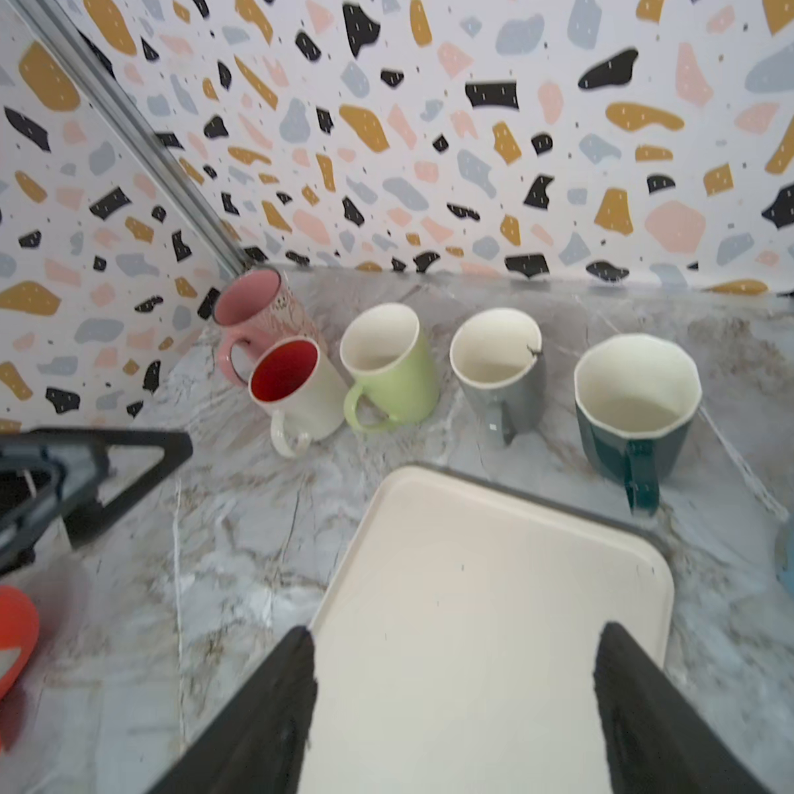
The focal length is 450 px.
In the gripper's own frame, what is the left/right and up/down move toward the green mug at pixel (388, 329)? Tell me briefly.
It's 0.073 m to the left and 0.060 m down.
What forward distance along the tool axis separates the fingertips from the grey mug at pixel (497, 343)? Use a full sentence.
Along the tool axis, the grey mug at pixel (497, 343) sits beyond the tool tip by 0.329 m.
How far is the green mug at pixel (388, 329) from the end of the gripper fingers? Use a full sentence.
The distance separating the green mug at pixel (388, 329) from the fingertips is 0.384 m.
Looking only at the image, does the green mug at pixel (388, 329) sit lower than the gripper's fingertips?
No.
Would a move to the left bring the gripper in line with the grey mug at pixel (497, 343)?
No
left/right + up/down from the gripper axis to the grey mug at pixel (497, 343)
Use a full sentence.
Move the gripper 0.036 m to the right and 0.057 m down.
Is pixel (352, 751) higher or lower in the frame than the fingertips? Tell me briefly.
Pixel (352, 751) is lower in the frame.
